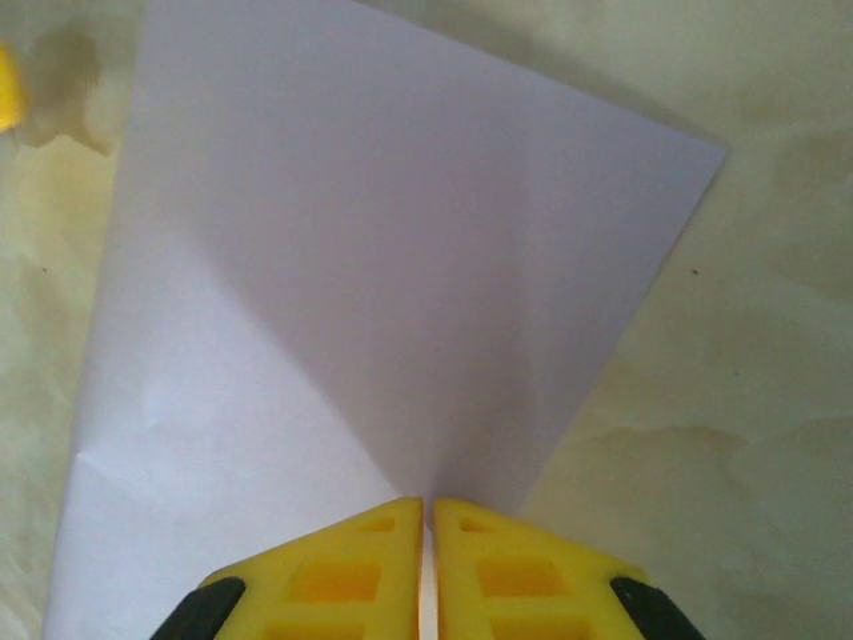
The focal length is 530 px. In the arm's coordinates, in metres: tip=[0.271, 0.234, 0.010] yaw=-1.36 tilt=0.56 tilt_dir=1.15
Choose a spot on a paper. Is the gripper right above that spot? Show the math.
Paper: pixel (389, 243)
Where the gripper would land: (434, 519)
Offset right in the picture ≈ -0.008 m
Offset up in the picture ≈ 0.050 m
Picture right, in the arm's axes = (cos(yaw), sin(yaw)) = (cos(-1.36), sin(-1.36)) = (0.209, -0.978)
Picture up, in the arm's axes = (-sin(yaw), cos(yaw)) = (0.978, 0.209)
Move = offset right * picture right + offset up * picture up = -0.008 * (0.209, -0.978) + 0.050 * (0.978, 0.209) = (0.047, 0.018) m
Goal = tip + move = (0.271, 0.234) + (0.047, 0.018) = (0.318, 0.252) m
Distance to move = sqrt(0.047^2 + 0.018^2) = 0.050 m
Lined up (within 0.02 m)? 0.050 >= 0.02, so no
